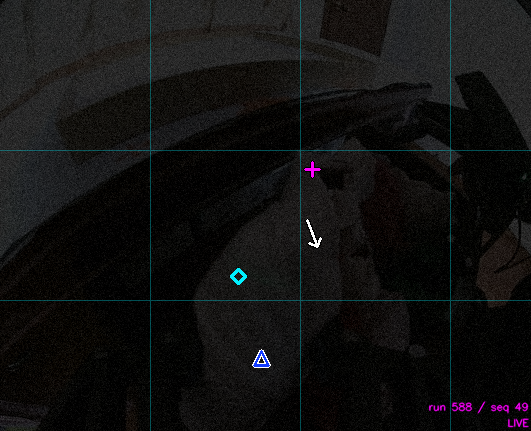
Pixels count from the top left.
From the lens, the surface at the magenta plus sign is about 89 mm away.
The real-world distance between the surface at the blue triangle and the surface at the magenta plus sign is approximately 74 mm.
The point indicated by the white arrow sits 76 mm from the camera.
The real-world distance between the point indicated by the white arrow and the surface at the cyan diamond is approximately 28 mm.
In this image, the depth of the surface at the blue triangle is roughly 71 mm.
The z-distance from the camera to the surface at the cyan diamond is 76 mm.
